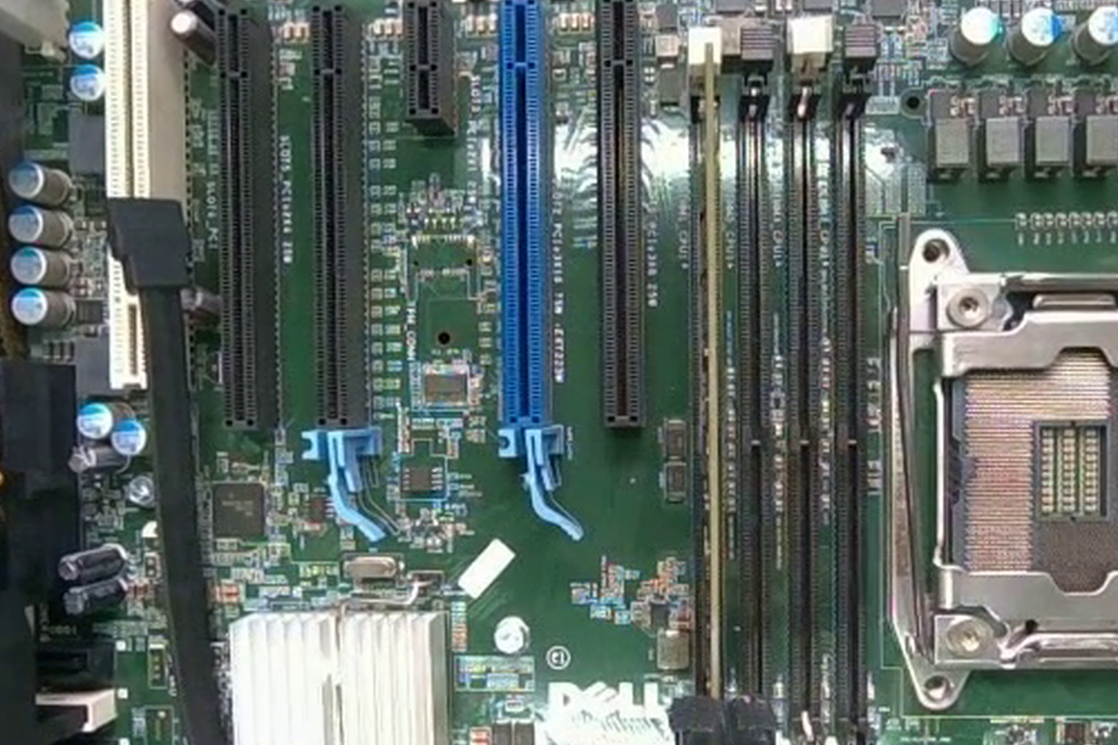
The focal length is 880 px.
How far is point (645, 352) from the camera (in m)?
0.192
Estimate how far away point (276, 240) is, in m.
0.195
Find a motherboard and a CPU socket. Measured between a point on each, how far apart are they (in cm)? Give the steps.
Motherboard: at (721, 294), depth ≈ 18.9 cm
CPU socket: at (1067, 446), depth ≈ 18.7 cm
Gap across the image ≈ 8.1 cm
Depth gap = 18.9 - 18.7 = 0.2 cm
Straight-line distance = sqrt(gap across the image^2 + depth gap^2) = sqrt(8.1^2 + 0.2^2) = 8.1 cm
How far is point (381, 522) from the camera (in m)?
0.195
